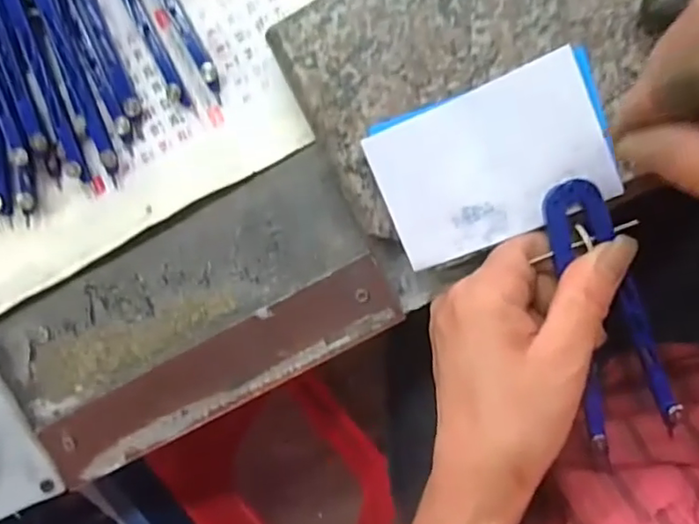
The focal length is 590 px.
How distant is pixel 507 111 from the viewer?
24.9 cm

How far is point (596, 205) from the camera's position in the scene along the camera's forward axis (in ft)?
0.822

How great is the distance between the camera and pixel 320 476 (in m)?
1.008

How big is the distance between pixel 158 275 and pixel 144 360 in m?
0.046

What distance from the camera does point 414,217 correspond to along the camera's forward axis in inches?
10.19

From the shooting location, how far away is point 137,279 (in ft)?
1.001

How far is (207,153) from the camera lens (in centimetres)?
29.2

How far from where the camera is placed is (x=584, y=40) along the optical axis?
24.7cm

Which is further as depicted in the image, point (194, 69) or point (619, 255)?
point (194, 69)

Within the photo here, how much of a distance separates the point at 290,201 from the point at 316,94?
0.055 meters

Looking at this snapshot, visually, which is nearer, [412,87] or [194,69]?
[412,87]

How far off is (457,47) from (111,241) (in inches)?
7.54

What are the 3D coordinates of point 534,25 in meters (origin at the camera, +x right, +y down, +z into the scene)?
(0.077, -0.098, 0.250)

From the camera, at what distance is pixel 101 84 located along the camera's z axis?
11.38 inches

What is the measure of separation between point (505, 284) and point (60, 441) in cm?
24.6

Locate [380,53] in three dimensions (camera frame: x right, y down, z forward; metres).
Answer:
(0.013, -0.090, 0.257)

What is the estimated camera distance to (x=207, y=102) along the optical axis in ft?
0.952

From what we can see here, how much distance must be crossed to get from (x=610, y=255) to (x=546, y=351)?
0.165 ft

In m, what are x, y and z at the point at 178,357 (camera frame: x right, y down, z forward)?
(-0.089, 0.049, 0.305)

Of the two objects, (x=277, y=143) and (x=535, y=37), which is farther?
(x=277, y=143)
